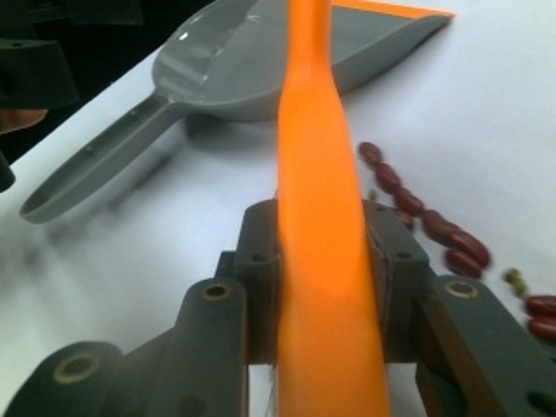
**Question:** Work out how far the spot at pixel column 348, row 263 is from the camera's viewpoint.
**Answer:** ~7.9 cm.

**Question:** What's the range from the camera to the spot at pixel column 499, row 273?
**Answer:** ~12.8 cm.

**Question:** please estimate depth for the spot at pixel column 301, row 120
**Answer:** ~9.4 cm.

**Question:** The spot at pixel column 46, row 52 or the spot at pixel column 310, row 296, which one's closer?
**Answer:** The spot at pixel column 310, row 296.

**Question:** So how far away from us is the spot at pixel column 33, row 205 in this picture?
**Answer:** ~21.0 cm.

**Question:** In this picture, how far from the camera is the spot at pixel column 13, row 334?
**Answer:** ~21.1 cm.

